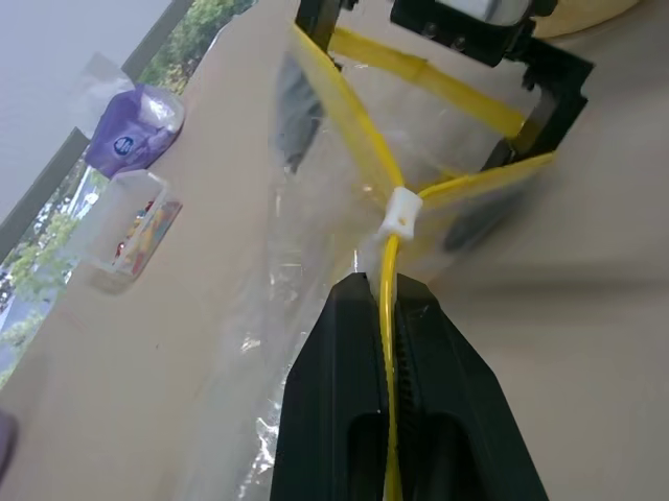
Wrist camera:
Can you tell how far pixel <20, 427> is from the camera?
Its depth is about 308 millimetres.
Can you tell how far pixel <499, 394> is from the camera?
Its depth is about 63 millimetres.
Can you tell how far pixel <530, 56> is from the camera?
Its depth is about 131 millimetres.
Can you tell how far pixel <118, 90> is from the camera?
Its depth is about 486 millimetres.
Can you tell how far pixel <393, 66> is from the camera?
Its depth is about 150 millimetres.
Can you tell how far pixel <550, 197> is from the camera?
Its depth is about 148 millimetres.
